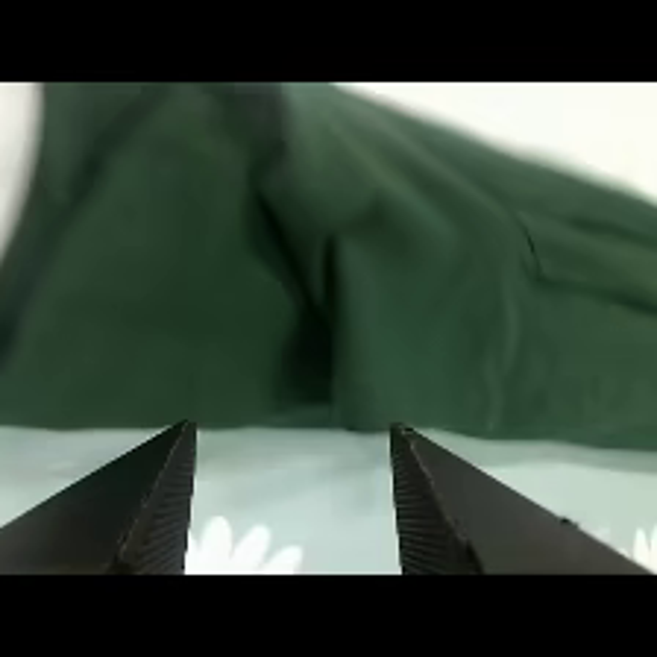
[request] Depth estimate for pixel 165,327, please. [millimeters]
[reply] 302 millimeters.
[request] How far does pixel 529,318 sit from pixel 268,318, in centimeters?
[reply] 16.4 centimeters.
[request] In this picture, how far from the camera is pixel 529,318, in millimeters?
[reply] 402 millimeters.
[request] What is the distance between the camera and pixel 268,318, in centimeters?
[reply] 32.5 centimeters.
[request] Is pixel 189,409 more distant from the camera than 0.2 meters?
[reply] Yes.
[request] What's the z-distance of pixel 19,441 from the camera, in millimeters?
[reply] 271 millimeters.
